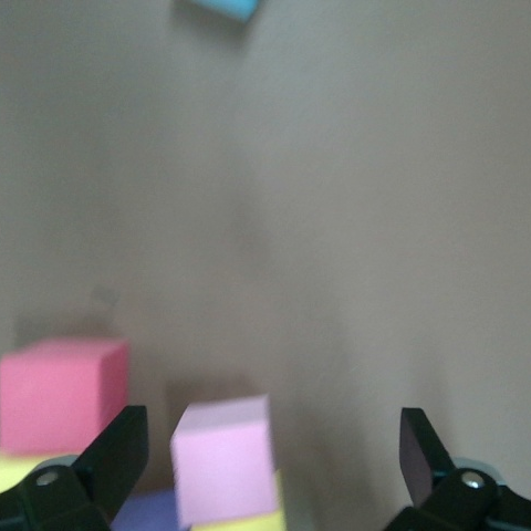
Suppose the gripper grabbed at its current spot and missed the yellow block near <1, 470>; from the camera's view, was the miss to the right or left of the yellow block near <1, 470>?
Right
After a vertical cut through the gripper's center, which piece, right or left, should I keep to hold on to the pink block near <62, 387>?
Left
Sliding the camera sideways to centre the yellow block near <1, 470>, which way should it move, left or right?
Left
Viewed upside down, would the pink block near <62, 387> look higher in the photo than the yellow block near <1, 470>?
No
